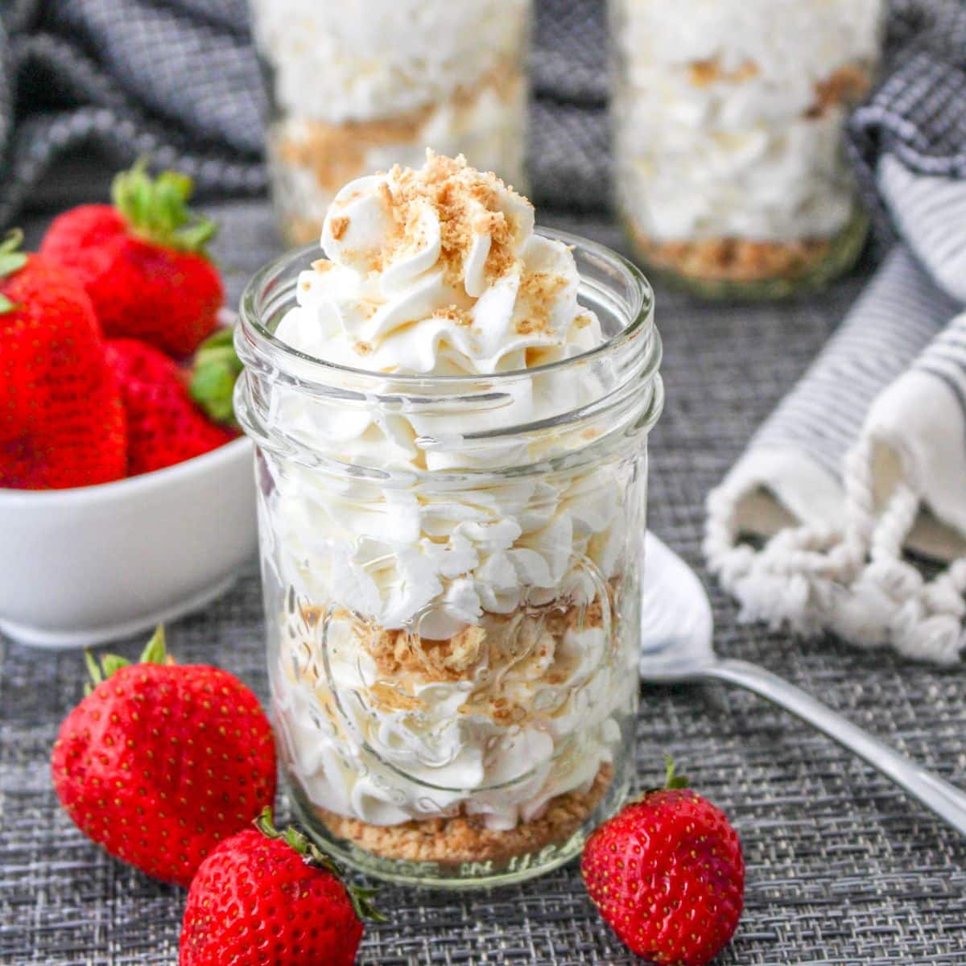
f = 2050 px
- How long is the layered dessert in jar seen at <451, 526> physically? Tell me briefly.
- Around 12.4 centimetres, longest side.
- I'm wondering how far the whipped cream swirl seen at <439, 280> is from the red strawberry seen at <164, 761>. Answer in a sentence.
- I get 10.2 centimetres.
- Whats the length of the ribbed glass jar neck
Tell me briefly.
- Probably 7.2 centimetres.
